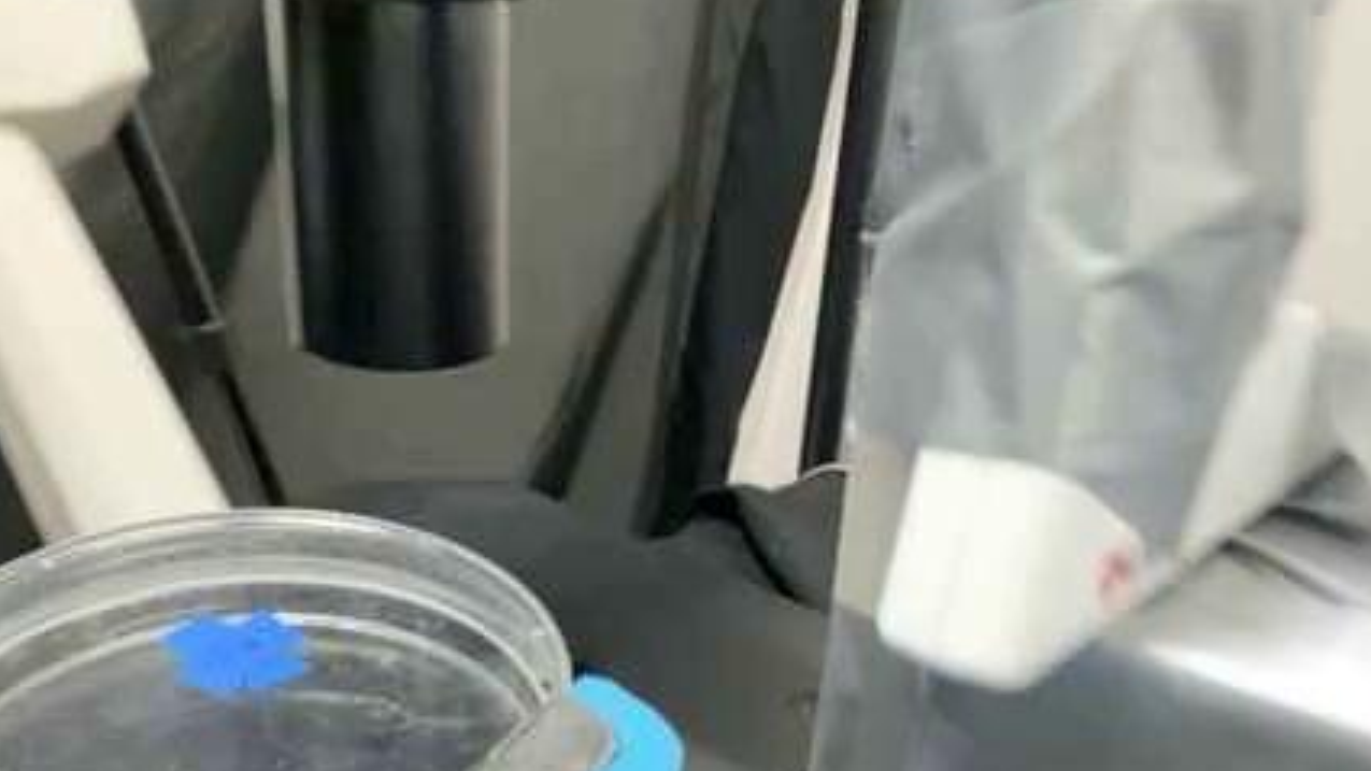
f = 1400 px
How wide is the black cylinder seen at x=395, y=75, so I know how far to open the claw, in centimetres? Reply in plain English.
Width-wise, the black cylinder seen at x=395, y=75 comes in at 4.2cm.
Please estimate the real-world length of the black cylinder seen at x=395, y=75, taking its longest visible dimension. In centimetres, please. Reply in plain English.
The longest visible dimension of the black cylinder seen at x=395, y=75 is 7.0cm.
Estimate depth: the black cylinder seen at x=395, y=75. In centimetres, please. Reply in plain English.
From the look of it, the black cylinder seen at x=395, y=75 is 26.2cm from the camera.
